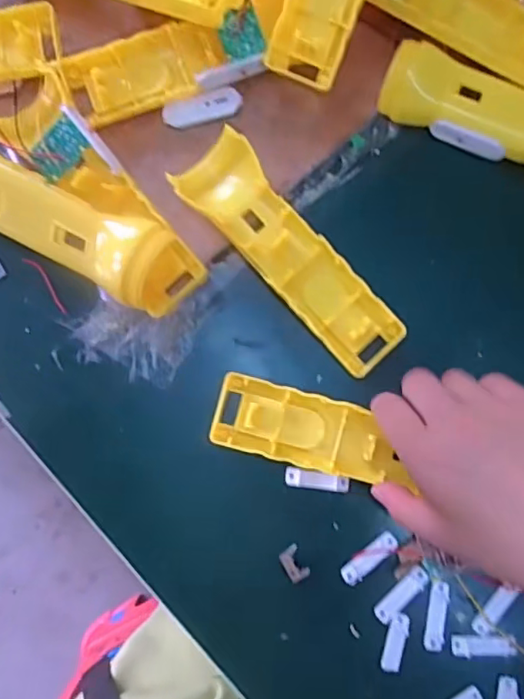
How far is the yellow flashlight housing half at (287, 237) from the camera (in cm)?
34.7
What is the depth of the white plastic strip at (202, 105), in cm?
36.5
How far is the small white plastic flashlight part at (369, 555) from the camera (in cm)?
33.6
